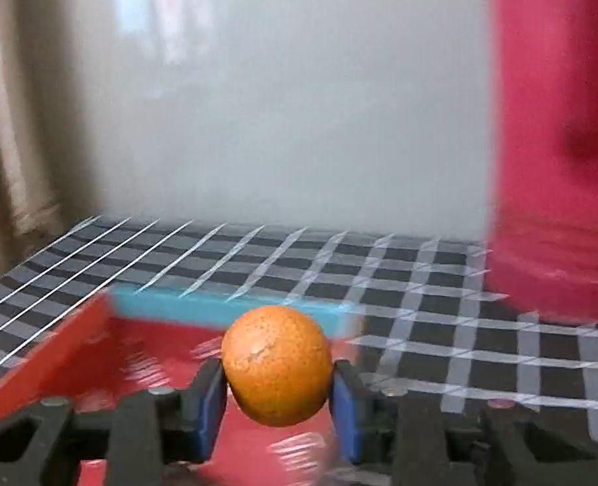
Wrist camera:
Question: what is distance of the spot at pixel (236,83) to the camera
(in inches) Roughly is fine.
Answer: 20in.

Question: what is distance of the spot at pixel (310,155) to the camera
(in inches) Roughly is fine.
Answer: 20in.

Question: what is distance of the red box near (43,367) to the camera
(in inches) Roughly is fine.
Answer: 10in.

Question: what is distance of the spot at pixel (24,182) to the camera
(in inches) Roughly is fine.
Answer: 23in.

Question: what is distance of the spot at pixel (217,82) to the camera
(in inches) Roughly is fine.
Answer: 20in.

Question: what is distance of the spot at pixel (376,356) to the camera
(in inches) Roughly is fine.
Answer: 13in.

